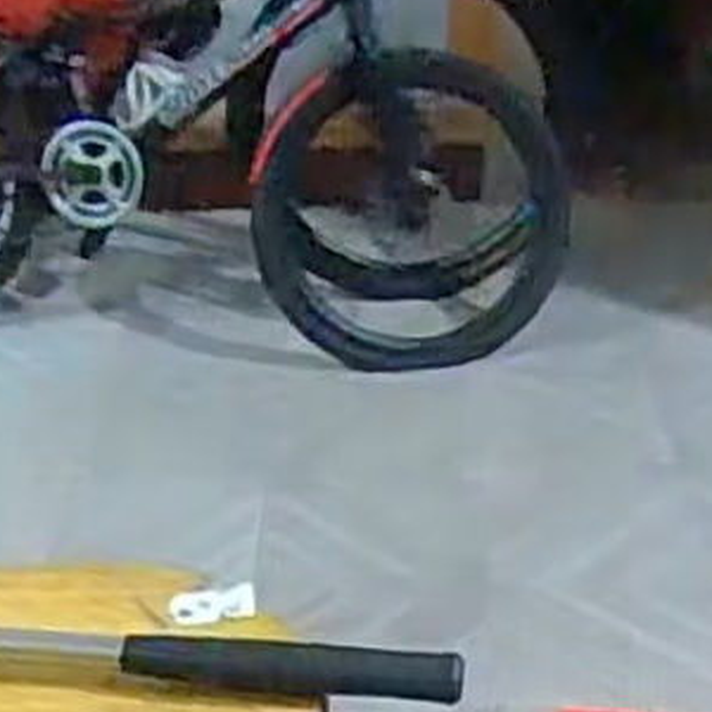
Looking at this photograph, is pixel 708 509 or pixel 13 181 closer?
pixel 708 509

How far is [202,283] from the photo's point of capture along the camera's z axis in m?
2.869

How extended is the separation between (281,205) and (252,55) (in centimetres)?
35.4

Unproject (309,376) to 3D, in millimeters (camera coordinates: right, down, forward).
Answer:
(-81, 35, 2431)

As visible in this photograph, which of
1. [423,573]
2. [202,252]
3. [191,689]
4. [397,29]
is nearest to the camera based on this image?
[191,689]

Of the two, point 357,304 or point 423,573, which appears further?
point 357,304

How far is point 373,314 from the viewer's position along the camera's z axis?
2568mm

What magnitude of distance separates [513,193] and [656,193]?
1.236ft

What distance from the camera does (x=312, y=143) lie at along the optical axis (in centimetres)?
266.6

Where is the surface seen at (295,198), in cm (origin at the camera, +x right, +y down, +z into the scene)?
(-11.6, -30.3, 267.4)

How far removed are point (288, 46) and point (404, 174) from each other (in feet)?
1.409

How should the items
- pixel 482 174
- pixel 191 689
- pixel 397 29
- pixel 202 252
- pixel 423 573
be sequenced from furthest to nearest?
pixel 202 252, pixel 482 174, pixel 397 29, pixel 423 573, pixel 191 689

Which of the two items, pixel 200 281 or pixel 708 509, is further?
pixel 200 281

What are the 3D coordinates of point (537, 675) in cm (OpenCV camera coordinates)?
(22.6, 39.7, 173.0)

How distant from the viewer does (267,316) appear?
2633 millimetres

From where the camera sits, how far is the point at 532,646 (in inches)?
68.71

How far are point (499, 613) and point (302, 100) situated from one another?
1.126 m

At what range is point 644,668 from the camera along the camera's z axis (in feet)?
5.656

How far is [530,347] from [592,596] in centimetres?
73.8

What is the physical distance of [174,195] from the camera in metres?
2.950

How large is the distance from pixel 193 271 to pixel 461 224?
60.6cm

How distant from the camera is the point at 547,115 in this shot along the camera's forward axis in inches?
101.11

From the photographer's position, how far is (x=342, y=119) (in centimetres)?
259.6
